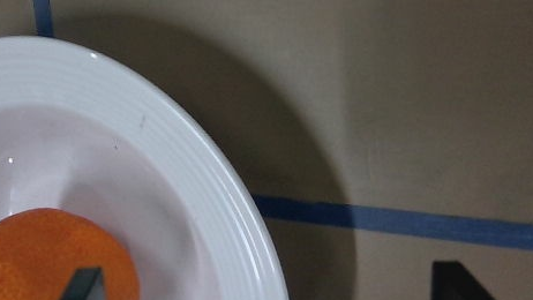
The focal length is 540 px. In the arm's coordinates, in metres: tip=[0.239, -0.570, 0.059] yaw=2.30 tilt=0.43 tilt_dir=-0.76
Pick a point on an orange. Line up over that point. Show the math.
Orange: at (37, 279)
Going straight down, the gripper lands at: (318, 205)
Error right in the picture ≈ -0.092 m
Error up in the picture ≈ -0.021 m
Picture right, in the arm's axes = (cos(yaw), sin(yaw)) = (cos(2.30), sin(2.30)) = (-0.666, 0.746)
Picture up, in the arm's axes = (-sin(yaw), cos(yaw)) = (-0.746, -0.666)
Move = error right × picture right + error up × picture up = -0.092 × (-0.666, 0.746) + (-0.021) × (-0.746, -0.666) = (0.077, -0.055) m
New position = tip + move = (0.239, -0.570) + (0.077, -0.055) = (0.316, -0.625) m
Length of the move = √(0.077² + (-0.055)²) = 0.095 m
Lined up before moving (within 0.02 m)? 0.095 ≥ 0.02, so no
